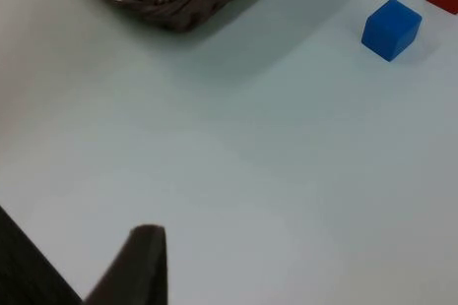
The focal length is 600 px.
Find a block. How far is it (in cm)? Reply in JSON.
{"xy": [392, 28], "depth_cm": 44.2}
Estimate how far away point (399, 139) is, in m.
0.414
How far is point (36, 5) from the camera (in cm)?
51.6
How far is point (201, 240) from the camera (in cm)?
37.3
